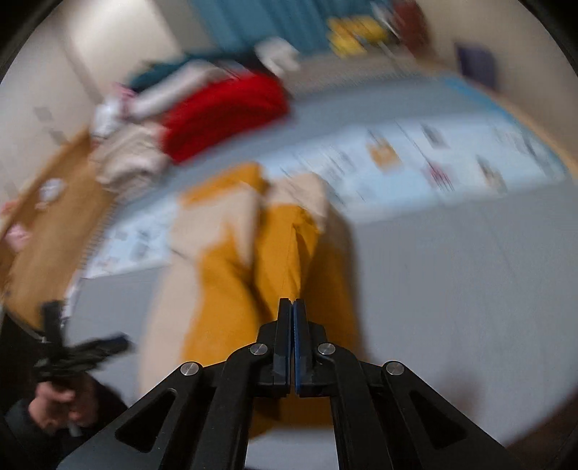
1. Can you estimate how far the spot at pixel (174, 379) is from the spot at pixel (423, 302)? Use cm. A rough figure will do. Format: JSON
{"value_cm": 27}
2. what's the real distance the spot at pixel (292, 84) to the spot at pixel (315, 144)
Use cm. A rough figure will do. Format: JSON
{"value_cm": 83}
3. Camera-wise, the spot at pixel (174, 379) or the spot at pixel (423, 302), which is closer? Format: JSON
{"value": "spot at pixel (174, 379)"}
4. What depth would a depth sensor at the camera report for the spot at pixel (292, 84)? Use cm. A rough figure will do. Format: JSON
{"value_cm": 105}
